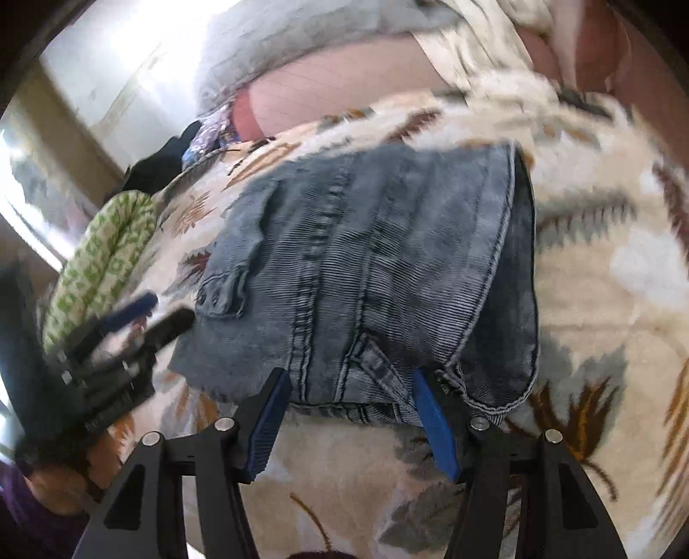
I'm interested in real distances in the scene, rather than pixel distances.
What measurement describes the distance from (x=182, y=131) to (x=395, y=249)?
1182mm

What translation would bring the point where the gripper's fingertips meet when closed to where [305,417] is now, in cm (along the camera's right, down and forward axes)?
(-2.8, 3.4, 2.1)

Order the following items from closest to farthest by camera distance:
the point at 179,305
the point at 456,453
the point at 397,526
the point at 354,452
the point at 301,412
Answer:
the point at 456,453, the point at 397,526, the point at 354,452, the point at 301,412, the point at 179,305

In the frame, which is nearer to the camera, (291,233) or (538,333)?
(538,333)

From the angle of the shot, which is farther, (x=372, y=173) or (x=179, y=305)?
(x=179, y=305)

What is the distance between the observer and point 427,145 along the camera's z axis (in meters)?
0.275

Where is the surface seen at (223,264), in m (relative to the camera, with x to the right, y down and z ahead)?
(-0.085, -0.026, 0.163)

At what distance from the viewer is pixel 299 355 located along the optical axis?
130 millimetres

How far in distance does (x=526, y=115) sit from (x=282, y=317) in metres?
0.438

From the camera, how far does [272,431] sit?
84 millimetres

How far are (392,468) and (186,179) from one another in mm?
736

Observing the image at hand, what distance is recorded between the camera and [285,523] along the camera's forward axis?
0.114 m

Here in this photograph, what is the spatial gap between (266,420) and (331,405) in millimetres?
63

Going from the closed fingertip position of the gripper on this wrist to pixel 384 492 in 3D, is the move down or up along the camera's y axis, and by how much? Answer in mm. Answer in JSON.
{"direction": "down", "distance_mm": 63}

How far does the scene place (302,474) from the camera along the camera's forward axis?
13.0 centimetres

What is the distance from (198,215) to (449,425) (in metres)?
0.523

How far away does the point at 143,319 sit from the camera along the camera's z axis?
303 millimetres

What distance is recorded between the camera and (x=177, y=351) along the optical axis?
0.165 m

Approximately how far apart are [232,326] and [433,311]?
113 mm

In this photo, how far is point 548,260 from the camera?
145 millimetres

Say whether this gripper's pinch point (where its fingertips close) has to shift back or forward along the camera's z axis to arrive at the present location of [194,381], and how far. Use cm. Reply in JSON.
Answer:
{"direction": "forward", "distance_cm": 2.6}

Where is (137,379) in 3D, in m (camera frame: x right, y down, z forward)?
(-0.109, 0.040, 0.100)

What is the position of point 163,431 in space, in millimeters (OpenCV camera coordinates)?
(-174, 122, 181)

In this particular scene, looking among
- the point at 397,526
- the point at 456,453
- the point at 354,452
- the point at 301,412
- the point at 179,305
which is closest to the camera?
the point at 456,453

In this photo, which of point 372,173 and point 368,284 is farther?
point 372,173

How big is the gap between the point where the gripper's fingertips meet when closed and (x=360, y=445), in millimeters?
42

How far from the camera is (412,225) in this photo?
0.128 meters
